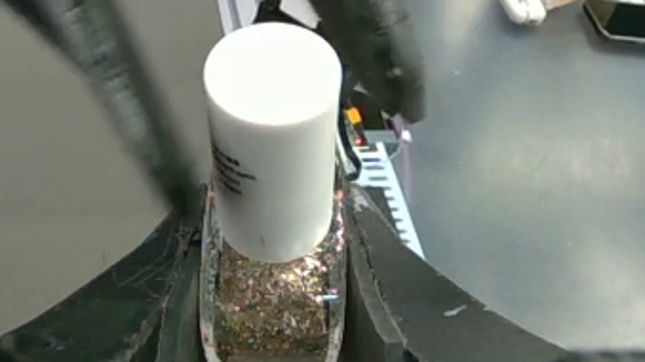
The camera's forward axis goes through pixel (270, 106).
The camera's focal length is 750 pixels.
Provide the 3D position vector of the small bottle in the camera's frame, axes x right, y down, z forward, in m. (0.001, 0.012, 0.087)
